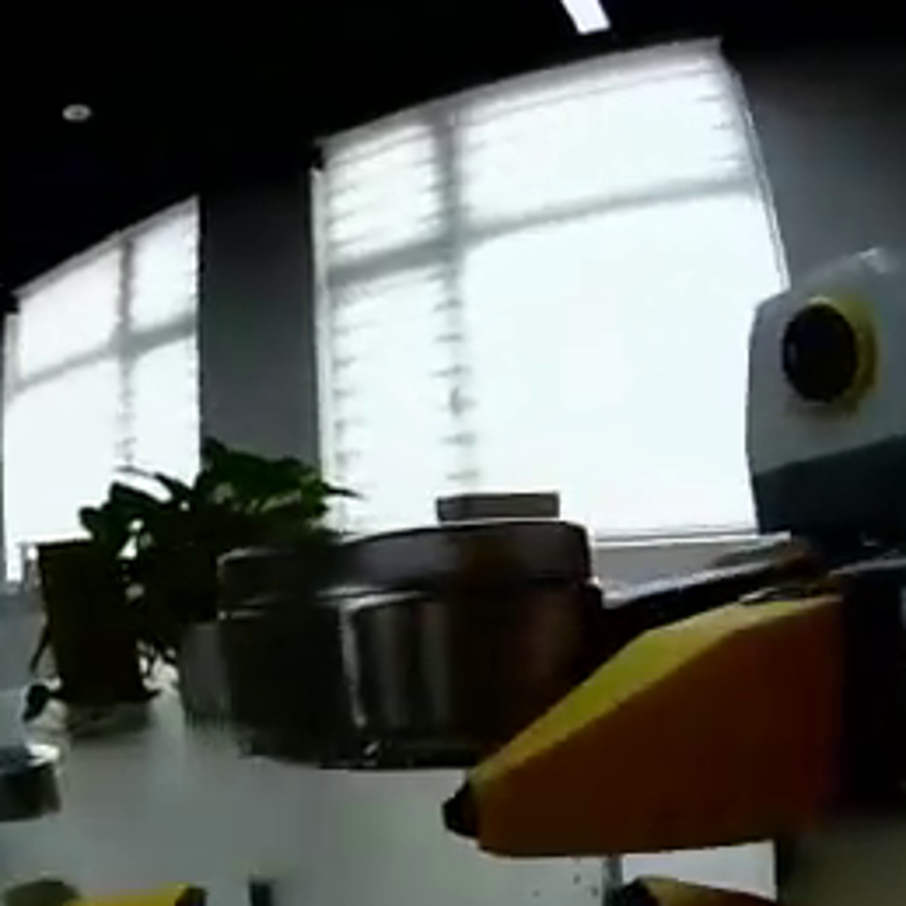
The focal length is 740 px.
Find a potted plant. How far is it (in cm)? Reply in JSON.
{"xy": [169, 529], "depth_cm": 90.3}
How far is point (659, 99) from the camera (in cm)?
206.0
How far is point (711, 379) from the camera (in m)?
2.111
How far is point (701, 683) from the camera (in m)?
0.071
